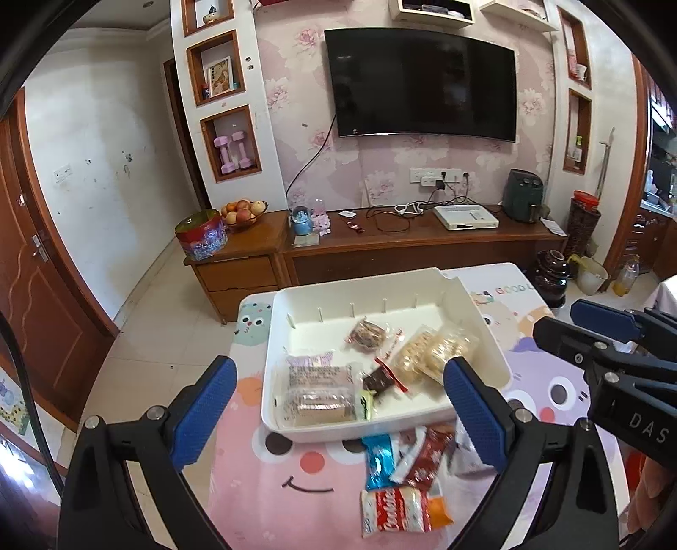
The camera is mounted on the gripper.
Question: Need the farther of the dark small sweet located at <379, 381> and point <522, 137> from the camera. Don't guess: give none if it isn't shown.
Answer: point <522, 137>

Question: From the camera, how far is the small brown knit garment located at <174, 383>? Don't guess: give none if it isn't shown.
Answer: none

Question: Need depth of point <546, 270> from the camera.
Answer: 103.4 centimeters

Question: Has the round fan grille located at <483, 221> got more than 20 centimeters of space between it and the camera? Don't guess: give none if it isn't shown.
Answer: none

Question: Give me the range from the camera to point <313, 203>.
Answer: 132.5 centimeters

Question: Where in the image can you see the white tray? Don't guess: give none if it isn't shown.
Answer: <288, 322>

Question: Checking: how far is the table located at <262, 499> from my camera right now? Don't guess: give none if it isn't shown.
Answer: 24.3 centimeters

